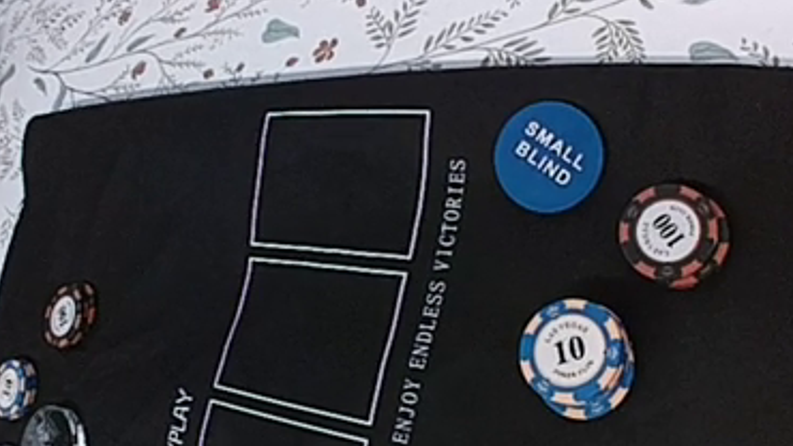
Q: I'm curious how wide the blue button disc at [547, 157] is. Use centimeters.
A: 4.7 centimetres
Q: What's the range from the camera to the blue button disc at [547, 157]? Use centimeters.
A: 30.4 centimetres from the camera.
